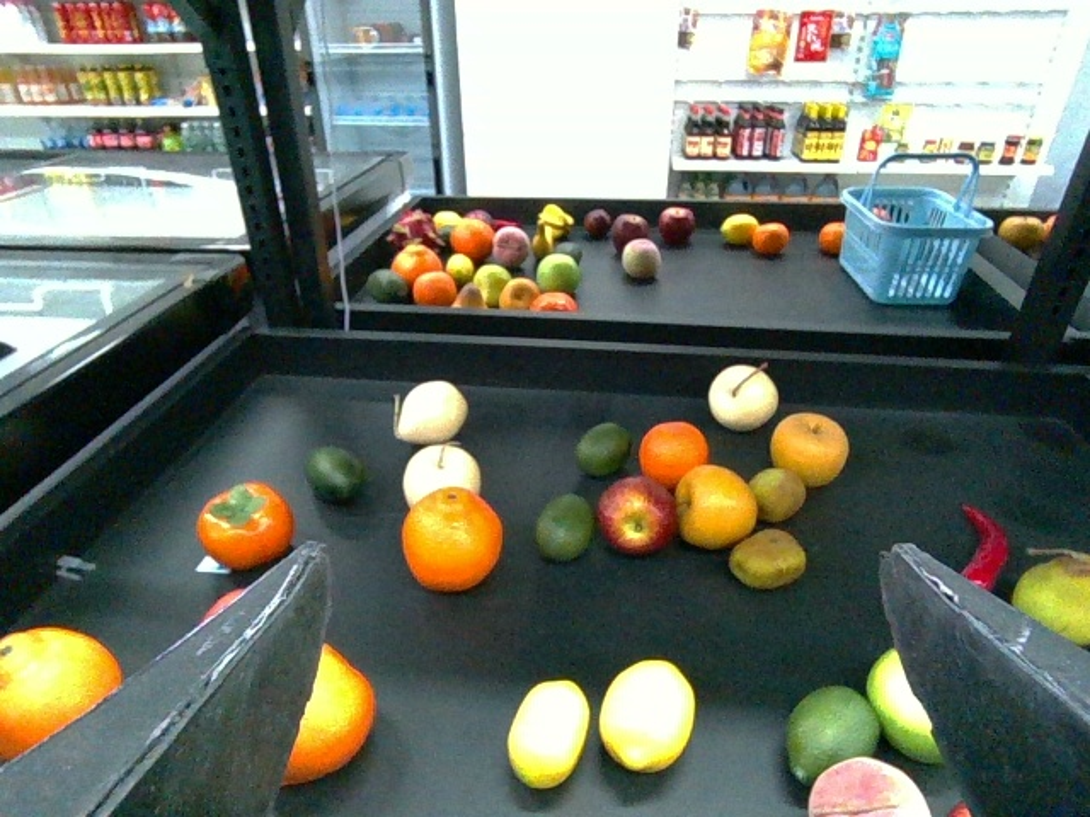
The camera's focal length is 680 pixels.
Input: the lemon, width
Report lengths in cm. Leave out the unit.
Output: 7.3
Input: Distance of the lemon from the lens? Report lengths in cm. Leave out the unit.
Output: 49.8
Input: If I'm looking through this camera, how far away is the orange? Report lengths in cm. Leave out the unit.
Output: 62.8
